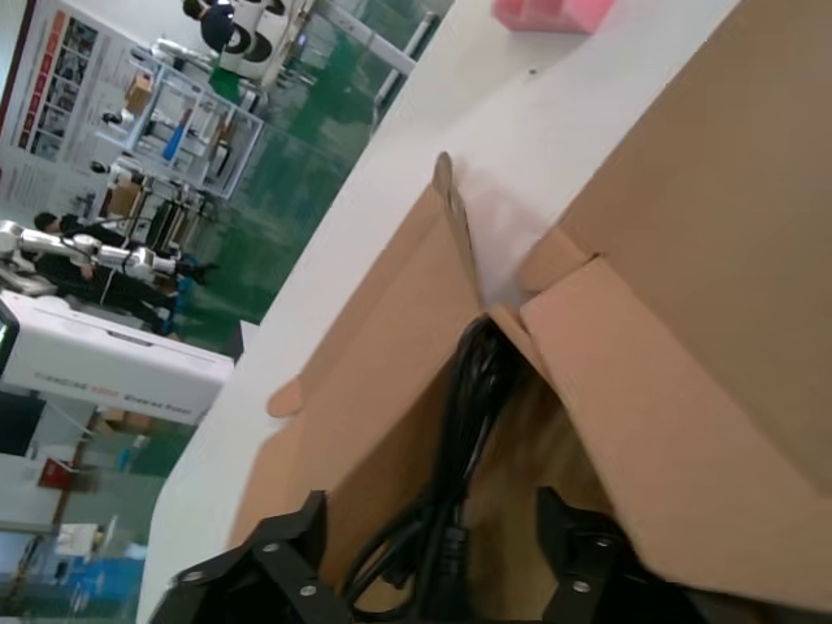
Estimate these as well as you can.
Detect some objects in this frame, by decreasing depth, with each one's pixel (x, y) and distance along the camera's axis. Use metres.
brown cardboard box: [122, 199], 5.809 m
metal frame cart: [185, 133], 5.591 m
brown cardboard box: [137, 96], 5.461 m
wall poster: [74, 69], 5.381 m
black power cable: [425, 544], 0.232 m
brown cardboard box: [681, 323], 0.185 m

